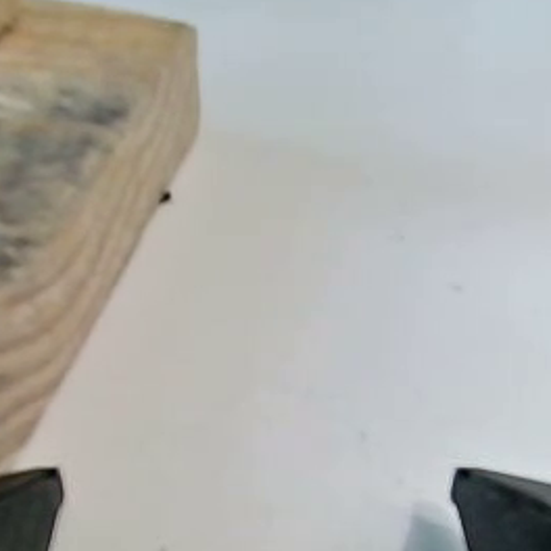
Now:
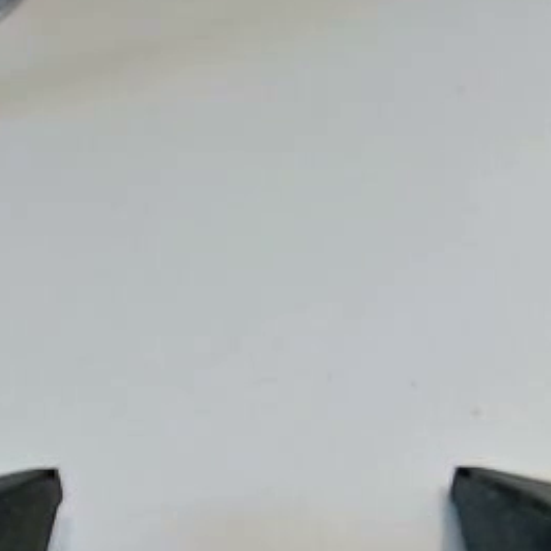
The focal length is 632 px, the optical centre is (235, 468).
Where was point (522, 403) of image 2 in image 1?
[441, 239]
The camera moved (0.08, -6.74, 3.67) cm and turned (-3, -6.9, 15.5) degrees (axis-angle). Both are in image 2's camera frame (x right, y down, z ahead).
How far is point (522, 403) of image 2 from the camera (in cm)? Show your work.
Match in image 1: (441, 239)
Lens distortion: small
Corrected for the turn = (441, 239) rotated by (3, 6.9, -15.5) degrees = (455, 129)
Parallax in y = 129 - 403 = -274 px
Pixels from centre = 129 - 468 = -339 px
Depth = (focal length * move down - pixels from centre * move ahead) / parallax = (632 * (-6.74) - (-339) * 3.67) / (-274) = (-4259.68 - (-1244.13)) / (-274) = -3015.55 / (-274) = 11.0 cm
